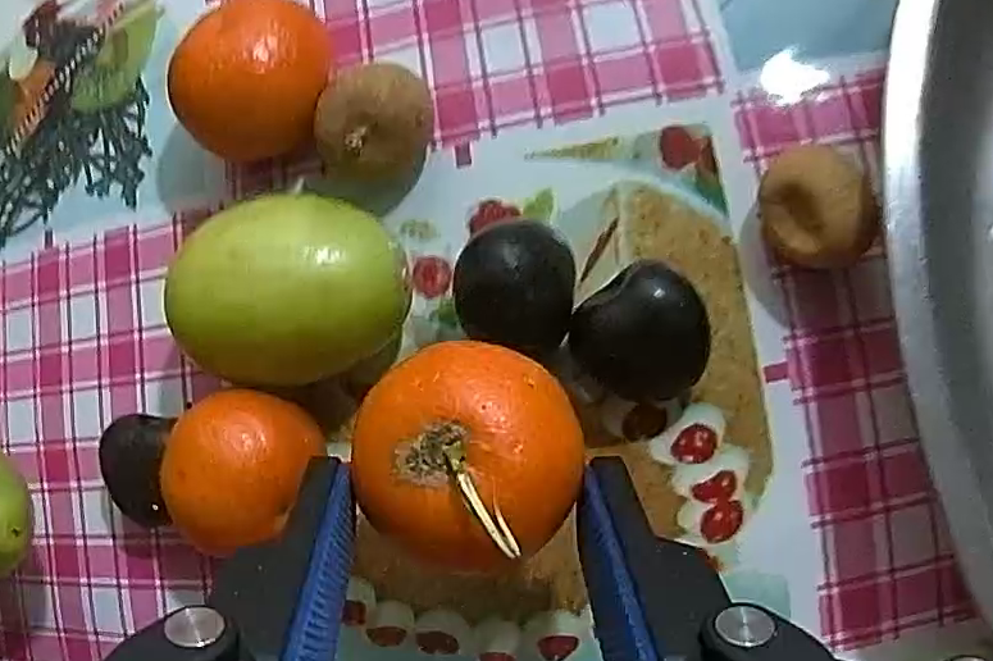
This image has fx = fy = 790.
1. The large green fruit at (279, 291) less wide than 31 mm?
no
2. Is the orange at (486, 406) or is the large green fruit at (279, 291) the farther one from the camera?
Farther: the large green fruit
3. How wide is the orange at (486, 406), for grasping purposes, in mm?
Approximately 33 mm.
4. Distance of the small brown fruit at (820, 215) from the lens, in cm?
Around 13.5 cm.
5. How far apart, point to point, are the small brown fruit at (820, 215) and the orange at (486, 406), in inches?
About 3.0 in.
